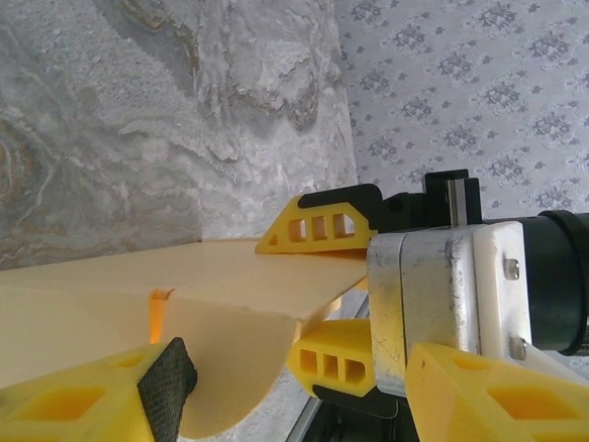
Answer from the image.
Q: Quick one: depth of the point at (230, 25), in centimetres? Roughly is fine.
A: 33 centimeters
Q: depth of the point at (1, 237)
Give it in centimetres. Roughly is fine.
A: 16 centimeters
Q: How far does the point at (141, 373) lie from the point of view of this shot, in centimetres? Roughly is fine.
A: 7 centimeters
